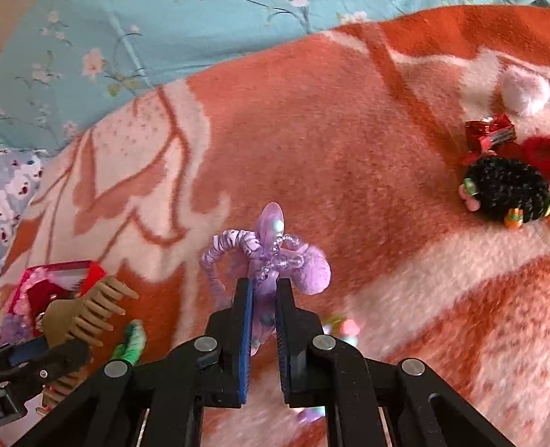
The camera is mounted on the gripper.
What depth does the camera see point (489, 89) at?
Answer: 214mm
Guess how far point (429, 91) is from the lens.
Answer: 243mm
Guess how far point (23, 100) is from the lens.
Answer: 430mm
